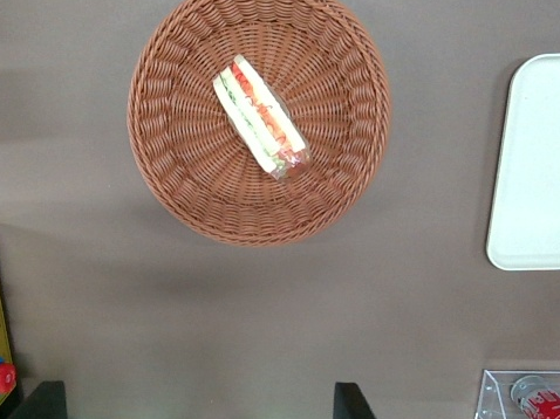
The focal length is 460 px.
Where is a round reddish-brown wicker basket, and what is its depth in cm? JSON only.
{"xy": [306, 43], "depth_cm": 51.7}
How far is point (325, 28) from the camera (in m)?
0.492
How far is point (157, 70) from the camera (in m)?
0.509
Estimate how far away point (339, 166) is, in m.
0.551
